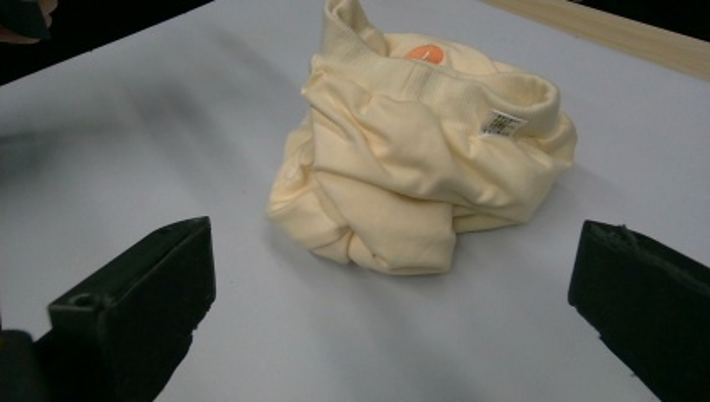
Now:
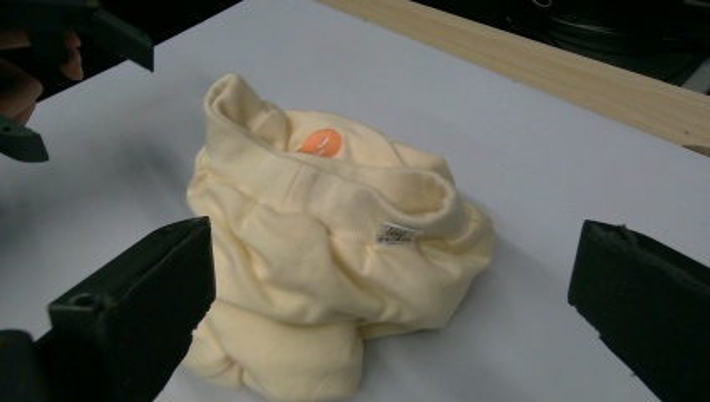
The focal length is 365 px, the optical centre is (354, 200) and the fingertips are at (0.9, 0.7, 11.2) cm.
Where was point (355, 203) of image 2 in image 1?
[464, 97]
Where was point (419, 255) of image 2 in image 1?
[517, 147]
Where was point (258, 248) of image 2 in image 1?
[379, 128]
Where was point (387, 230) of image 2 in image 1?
[494, 119]
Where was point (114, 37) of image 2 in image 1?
out of view
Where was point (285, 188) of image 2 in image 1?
[401, 83]
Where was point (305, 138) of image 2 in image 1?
[406, 53]
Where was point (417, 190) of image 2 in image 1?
[519, 89]
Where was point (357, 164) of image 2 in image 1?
[459, 72]
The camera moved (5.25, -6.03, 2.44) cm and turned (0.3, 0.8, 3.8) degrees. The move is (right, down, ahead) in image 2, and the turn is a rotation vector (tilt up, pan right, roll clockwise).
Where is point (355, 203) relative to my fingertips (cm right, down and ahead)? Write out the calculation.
Match in image 1: (464, 97)
Lens distortion: small
Without the rotation = (464, 97) rotated by (-0.3, -0.8, -3.8) degrees = (451, 93)
Shift in y = 93 - 203 = -110 px
Pixels from centre = 93 - 200 = -107 px
Depth = (focal length × move down - pixels from centre × move ahead) / shift = (365 × (-6.03) - (-107) × 2.44) / (-110) = (-2200.95 - (-261.08)) / (-110) = -1939.87 / (-110) = 17.6 cm
Right of the camera = (x - centre x) × depth / focal length = (355 - 354) × 17.6 / 365 = 0.0 cm
Down from the camera = (y - centre y) × depth / focal length = (203 - 200) × 17.6 / 365 = 0.1 cm
From the fingertips = (right, down, depth) - fingertips = (0.0, 0.1, 17.6) - (0.9, 0.7, 11.2) = (-0.9, -0.6, 6.4) cm
Between the fingers? no
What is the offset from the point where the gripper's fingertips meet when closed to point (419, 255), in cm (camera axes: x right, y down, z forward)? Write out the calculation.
Match in image 1: (517, 147)
Lens distortion: small
Without the rotation = (517, 147) rotated by (-0.3, -0.8, -3.8) degrees = (507, 139)
Shift in y = 139 - 255 = -116 px
Pixels from centre = 139 - 200 = -61 px
Depth = (focal length × move down - pixels from centre × move ahead) / shift = (365 × (-6.03) - (-61) × 2.44) / (-116) = (-2200.95 - (-148.84)) / (-116) = -2052.11 / (-116) = 17.7 cm
Right of the camera = (x - centre x) × depth / focal length = (419 - 354) × 17.7 / 365 = 3.2 cm
Down from the camera = (y - centre y) × depth / focal length = (255 - 200) × 17.7 / 365 = 2.7 cm
From the fingertips = (right, down, depth) - fingertips = (3.2, 2.7, 17.7) - (0.9, 0.7, 11.2) = (2.3, 2.0, 6.5) cm
Between the fingers? no
